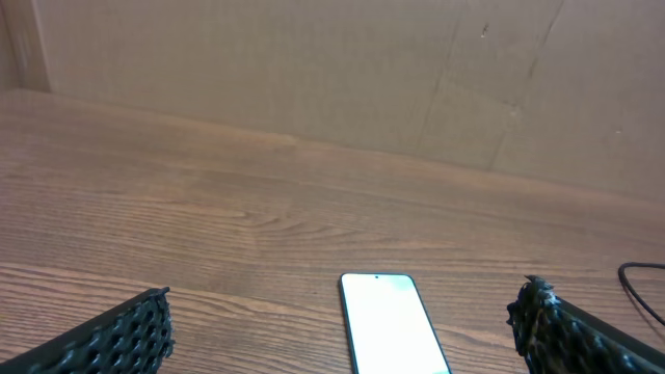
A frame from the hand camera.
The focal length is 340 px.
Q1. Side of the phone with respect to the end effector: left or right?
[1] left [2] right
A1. 2

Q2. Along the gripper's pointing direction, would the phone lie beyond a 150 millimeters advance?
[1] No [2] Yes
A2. 1

